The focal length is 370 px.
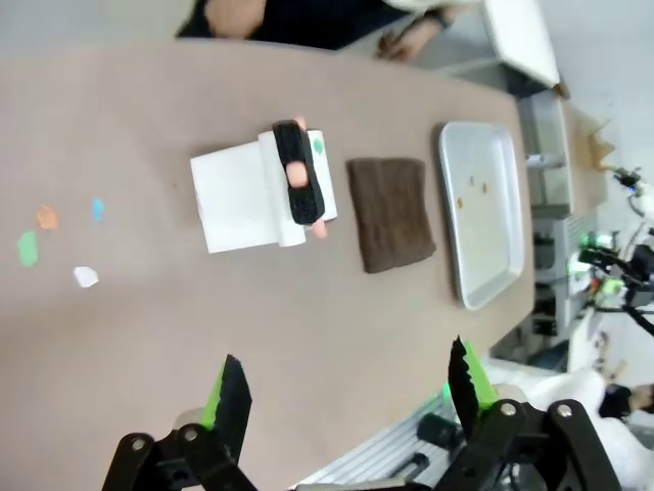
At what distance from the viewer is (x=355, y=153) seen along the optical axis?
50.8 cm

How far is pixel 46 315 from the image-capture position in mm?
273

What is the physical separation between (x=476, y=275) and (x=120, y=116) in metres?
0.69

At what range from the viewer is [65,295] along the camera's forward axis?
0.29m

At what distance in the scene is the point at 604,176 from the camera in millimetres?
2268

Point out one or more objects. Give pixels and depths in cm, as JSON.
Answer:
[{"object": "table", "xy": [153, 339], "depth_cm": 34.5}, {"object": "scraps", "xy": [47, 218], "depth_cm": 27.0}]

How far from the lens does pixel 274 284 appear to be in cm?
43.6

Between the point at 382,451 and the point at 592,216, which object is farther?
the point at 592,216

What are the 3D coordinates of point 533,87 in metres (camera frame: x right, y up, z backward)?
(2.065, 1.838, -3.133)

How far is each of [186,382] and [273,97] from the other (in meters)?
0.35

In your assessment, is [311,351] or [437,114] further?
[437,114]

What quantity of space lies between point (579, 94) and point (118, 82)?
13.384 ft

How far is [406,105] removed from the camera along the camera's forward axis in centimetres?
57.7

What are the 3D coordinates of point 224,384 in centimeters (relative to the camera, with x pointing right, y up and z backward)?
(-3.8, -4.1, -12.0)

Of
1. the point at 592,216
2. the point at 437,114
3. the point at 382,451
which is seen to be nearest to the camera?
the point at 437,114

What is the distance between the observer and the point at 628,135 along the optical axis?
2.62 metres

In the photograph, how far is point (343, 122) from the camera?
0.49 metres

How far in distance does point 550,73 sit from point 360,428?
1.45m
